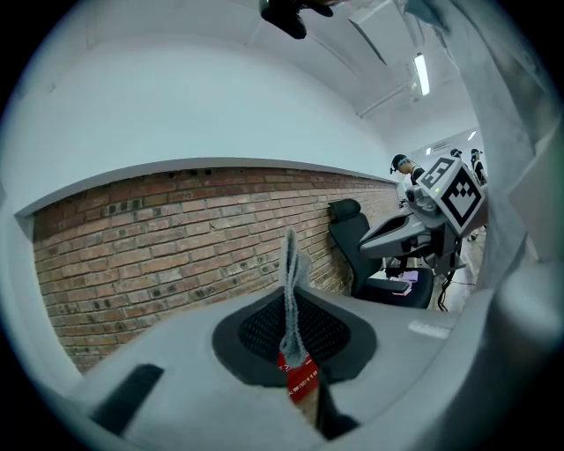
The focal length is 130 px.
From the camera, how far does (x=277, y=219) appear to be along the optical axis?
818 millimetres

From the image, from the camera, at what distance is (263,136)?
0.684 metres

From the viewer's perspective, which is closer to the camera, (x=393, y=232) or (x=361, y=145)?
(x=393, y=232)

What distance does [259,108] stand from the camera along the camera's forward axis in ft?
2.316

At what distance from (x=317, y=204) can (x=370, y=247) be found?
892 mm

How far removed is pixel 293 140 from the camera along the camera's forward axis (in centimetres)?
81.7

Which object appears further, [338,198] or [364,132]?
[364,132]

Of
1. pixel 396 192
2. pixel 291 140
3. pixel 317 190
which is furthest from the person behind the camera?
pixel 396 192

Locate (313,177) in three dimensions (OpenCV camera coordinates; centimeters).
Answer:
(23.9, -38.3, 107.5)

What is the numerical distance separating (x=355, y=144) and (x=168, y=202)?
1.970 metres

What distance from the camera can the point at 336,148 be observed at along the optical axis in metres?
1.120

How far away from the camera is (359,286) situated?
83.6cm

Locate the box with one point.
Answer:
(301, 377)

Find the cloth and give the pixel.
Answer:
(289, 291)

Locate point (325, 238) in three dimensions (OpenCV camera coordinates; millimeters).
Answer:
(322, 123, 1023)

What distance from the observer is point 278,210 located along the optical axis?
2.744ft

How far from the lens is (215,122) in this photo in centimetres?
53.8

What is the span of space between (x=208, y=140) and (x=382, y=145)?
3.686 meters

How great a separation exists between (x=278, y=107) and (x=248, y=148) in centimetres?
52.5
